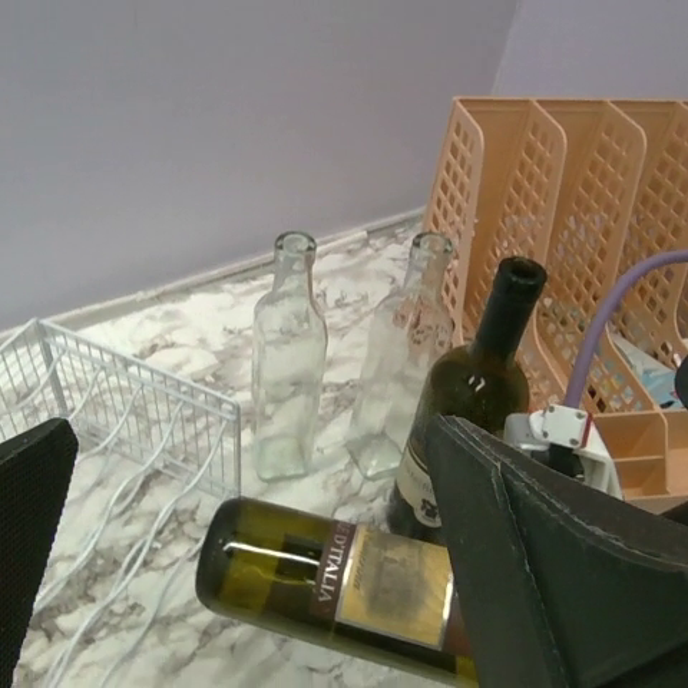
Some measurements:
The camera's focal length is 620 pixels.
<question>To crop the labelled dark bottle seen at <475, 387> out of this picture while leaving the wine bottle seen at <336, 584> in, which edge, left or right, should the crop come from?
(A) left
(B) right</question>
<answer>B</answer>
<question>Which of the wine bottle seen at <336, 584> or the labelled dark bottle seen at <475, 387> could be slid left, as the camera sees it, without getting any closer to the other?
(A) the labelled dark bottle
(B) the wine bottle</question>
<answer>B</answer>
